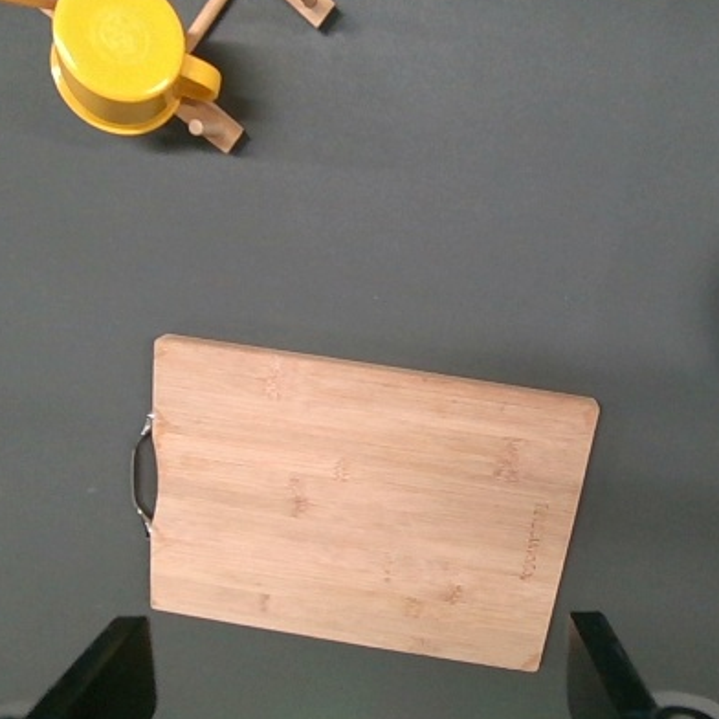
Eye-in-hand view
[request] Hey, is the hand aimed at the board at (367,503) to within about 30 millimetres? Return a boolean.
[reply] False
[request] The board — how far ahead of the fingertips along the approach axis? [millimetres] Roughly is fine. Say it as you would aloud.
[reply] Three hundred eighty-six millimetres.
